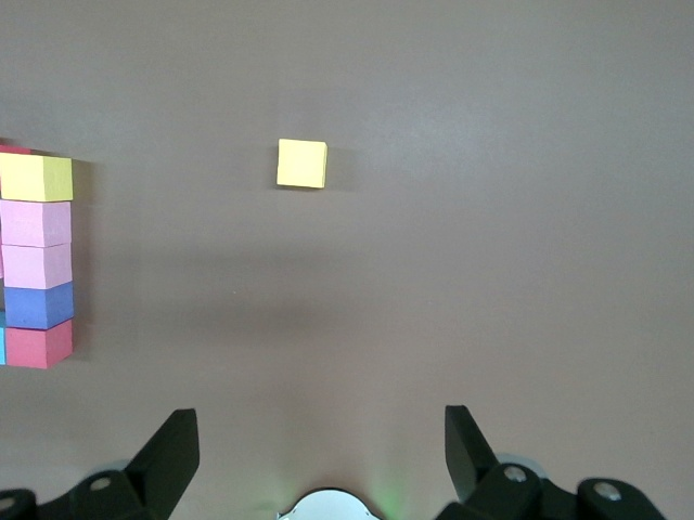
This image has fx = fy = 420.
fingertip-to-loose yellow cube near (303, 165) lateral offset (centimetres; use signs: + is right) = -4.7
the loose yellow cube near (303, 165) camera distance (centimetres) = 56.2
